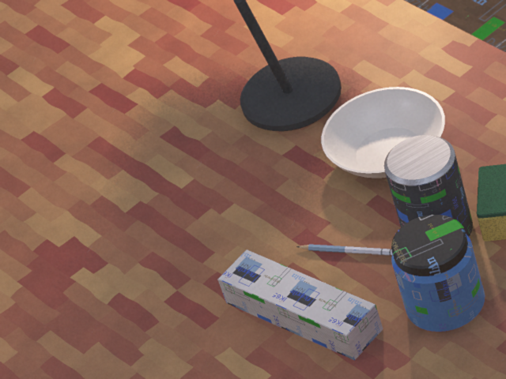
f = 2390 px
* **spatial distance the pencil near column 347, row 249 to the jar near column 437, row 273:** 0.6 feet
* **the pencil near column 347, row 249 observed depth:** 8.3 feet
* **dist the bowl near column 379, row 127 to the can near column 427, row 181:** 0.8 feet
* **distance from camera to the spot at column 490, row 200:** 8.1 feet
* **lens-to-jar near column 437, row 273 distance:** 7.7 feet
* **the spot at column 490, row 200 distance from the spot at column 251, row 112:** 1.2 feet
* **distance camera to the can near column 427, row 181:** 7.9 feet
